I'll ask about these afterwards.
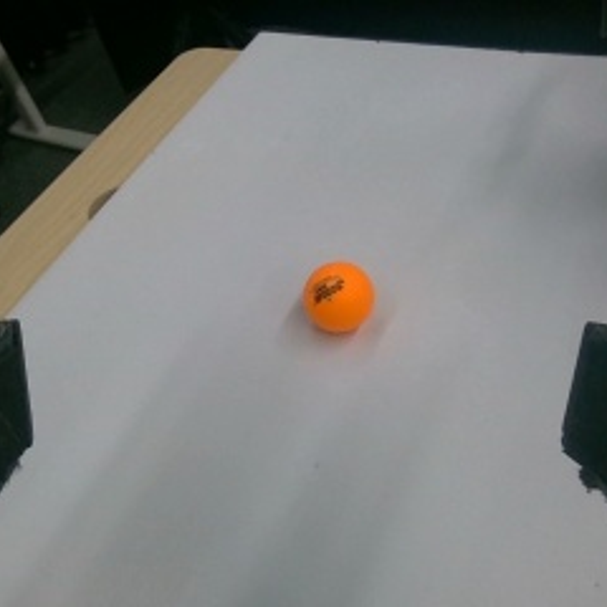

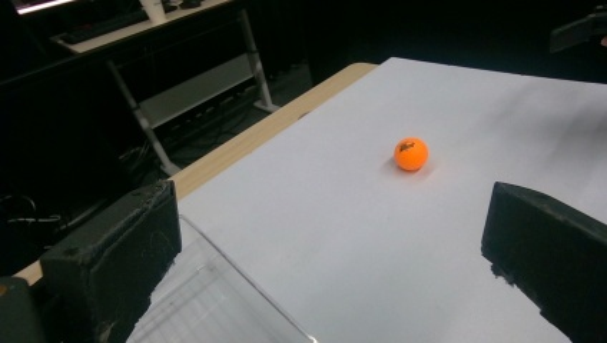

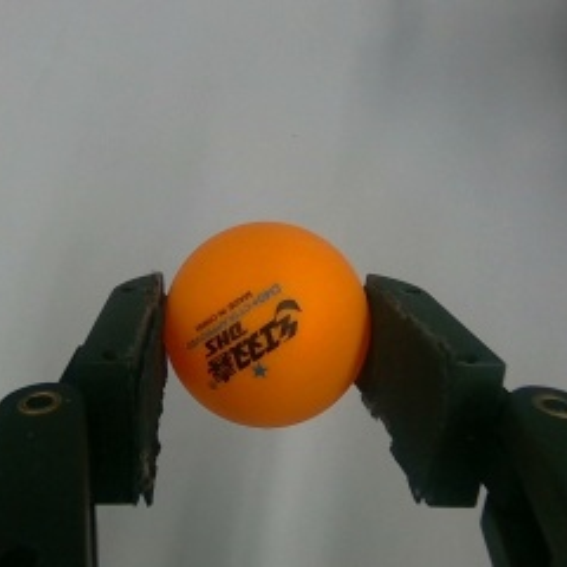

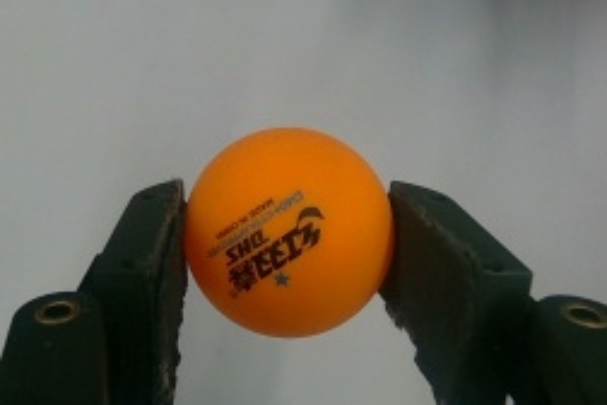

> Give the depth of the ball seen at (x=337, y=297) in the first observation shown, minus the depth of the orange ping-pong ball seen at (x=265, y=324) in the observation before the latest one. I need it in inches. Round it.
9 inches
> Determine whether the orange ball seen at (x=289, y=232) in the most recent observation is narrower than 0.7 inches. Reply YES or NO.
NO
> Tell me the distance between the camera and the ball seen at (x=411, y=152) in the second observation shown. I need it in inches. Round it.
15 inches
